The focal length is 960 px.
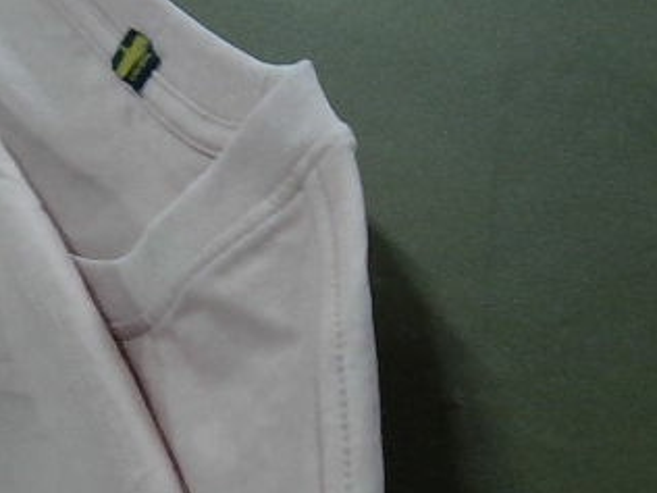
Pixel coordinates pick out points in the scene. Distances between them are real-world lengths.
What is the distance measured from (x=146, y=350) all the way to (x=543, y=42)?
12.5cm

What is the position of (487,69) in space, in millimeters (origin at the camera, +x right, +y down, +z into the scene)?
(39, -44, 252)

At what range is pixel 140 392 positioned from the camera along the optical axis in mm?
243

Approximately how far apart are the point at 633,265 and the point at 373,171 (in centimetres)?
6.8

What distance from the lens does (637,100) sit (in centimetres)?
24.3

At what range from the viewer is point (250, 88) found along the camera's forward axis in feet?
0.78

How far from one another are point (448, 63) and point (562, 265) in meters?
0.06

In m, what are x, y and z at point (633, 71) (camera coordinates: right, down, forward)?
(0.072, -0.041, 0.244)

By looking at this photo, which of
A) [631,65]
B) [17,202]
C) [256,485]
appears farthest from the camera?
[17,202]

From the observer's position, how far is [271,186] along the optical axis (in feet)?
0.73

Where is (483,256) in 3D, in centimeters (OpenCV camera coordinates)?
(3.8, 0.3, 24.6)

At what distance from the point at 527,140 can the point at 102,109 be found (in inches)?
4.44

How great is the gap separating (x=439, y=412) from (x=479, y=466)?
0.02 metres

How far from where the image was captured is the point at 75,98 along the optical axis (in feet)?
0.88

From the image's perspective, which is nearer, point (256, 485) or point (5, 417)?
point (256, 485)

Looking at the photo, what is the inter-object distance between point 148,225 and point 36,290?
1.48 inches

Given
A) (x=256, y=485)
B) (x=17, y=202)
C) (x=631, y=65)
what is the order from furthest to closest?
(x=17, y=202) > (x=631, y=65) > (x=256, y=485)

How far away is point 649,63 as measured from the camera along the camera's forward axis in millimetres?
243

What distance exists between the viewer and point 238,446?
213 mm

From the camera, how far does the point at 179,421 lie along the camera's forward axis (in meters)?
0.23

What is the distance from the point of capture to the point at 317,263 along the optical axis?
0.693 feet

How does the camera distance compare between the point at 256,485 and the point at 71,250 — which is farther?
the point at 71,250
